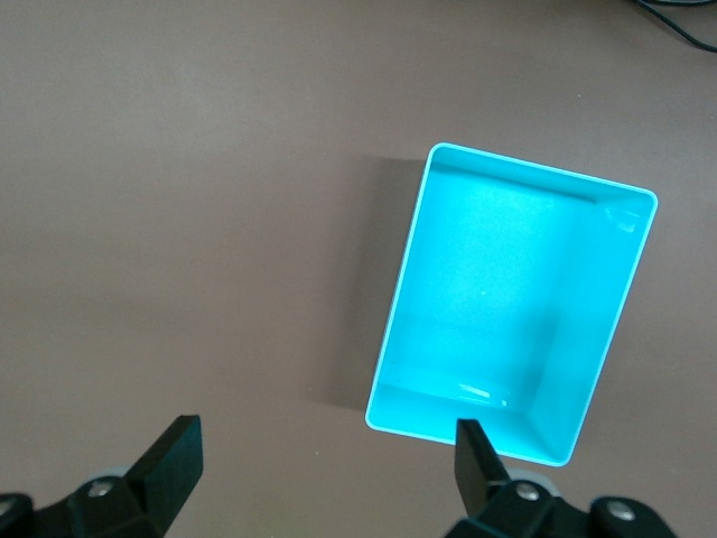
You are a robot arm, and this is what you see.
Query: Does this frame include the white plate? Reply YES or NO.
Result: NO
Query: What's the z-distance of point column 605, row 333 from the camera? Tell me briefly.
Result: The camera sees point column 605, row 333 at a depth of 47.3 cm.
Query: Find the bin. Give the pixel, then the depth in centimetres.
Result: column 511, row 290, 56.0 cm
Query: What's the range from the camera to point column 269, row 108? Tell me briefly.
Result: The distance from the camera to point column 269, row 108 is 52.9 cm.
